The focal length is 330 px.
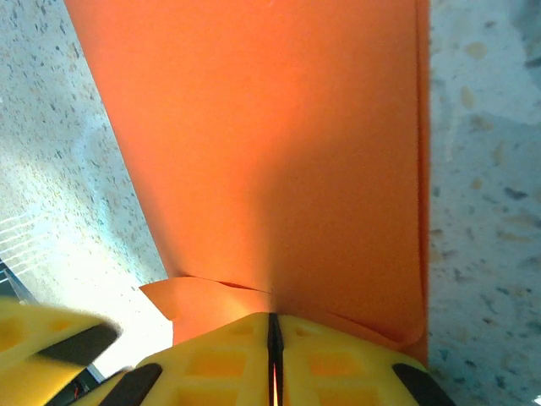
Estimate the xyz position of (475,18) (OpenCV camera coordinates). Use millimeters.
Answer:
(25, -23, 40)

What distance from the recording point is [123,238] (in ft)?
0.480

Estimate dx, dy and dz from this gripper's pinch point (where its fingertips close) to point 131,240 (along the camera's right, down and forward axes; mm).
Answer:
(-61, -20, 48)

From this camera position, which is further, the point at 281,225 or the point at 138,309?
the point at 138,309

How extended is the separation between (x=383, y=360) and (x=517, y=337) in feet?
0.075

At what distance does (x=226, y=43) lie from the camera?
6.6 cm

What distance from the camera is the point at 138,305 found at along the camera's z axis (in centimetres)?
17.0

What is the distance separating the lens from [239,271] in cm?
9.5

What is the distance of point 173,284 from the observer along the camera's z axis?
4.94 inches

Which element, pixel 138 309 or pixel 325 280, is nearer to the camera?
pixel 325 280

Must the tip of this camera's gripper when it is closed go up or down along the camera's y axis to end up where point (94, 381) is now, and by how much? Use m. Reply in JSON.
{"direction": "down", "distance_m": 0.178}

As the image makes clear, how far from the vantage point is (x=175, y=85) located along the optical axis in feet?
0.267

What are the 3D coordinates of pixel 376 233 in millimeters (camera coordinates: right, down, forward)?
(19, 5, 61)

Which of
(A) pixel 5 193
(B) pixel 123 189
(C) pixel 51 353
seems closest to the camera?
(C) pixel 51 353

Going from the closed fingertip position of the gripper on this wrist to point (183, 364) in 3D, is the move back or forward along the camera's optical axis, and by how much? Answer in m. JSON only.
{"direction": "back", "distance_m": 0.030}

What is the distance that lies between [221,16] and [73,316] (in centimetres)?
10.2

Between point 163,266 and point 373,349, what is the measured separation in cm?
8.7

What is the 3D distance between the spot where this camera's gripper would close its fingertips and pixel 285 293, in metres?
0.014

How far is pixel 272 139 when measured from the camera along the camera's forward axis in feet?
0.225

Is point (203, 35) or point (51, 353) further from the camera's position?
point (51, 353)

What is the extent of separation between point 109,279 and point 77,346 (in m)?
0.084

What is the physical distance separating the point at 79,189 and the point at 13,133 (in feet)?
0.263

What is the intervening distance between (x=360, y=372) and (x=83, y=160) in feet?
0.444

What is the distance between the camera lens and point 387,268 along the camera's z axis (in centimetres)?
6.2

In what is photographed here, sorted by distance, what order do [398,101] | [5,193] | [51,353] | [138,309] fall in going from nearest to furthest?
[398,101] → [51,353] → [138,309] → [5,193]

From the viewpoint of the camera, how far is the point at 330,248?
0.070 meters

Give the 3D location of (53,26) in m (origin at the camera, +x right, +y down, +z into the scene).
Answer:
(-0.074, -0.061, 0.111)
